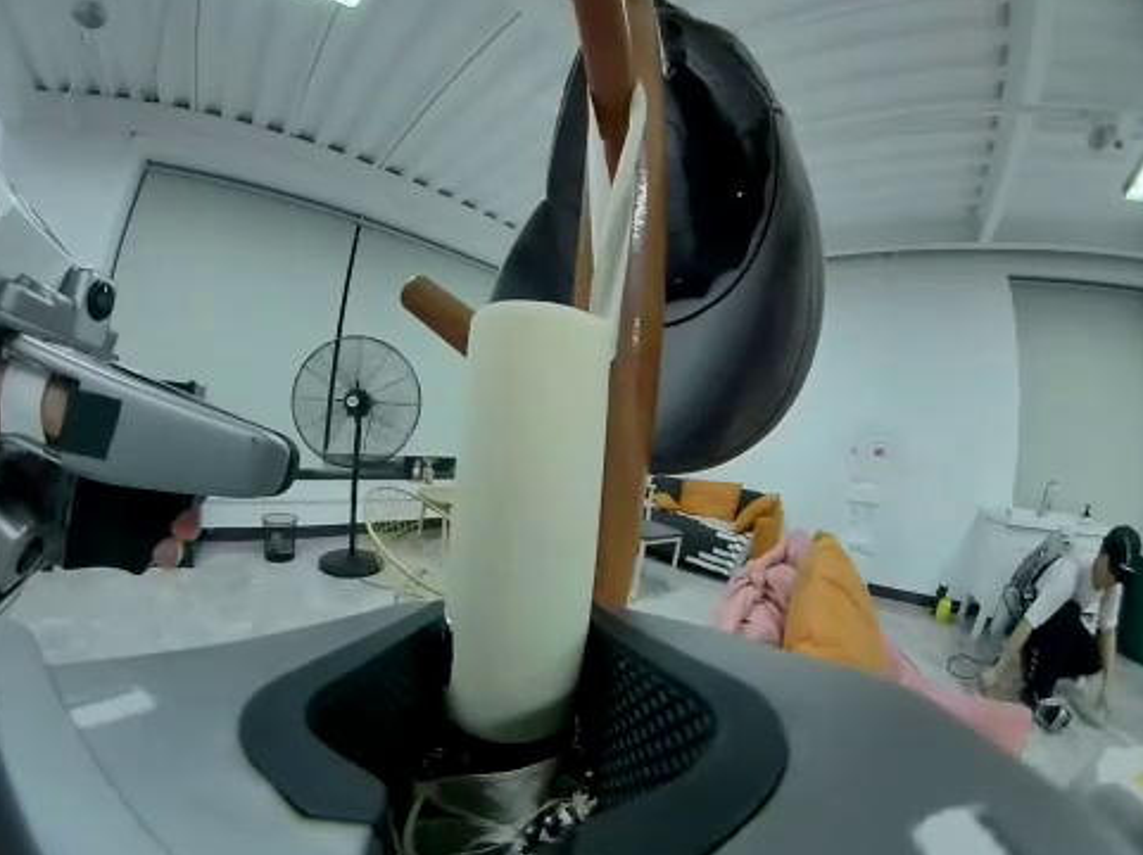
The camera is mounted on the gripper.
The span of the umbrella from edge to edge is 38 mm.
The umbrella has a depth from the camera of 81 mm.
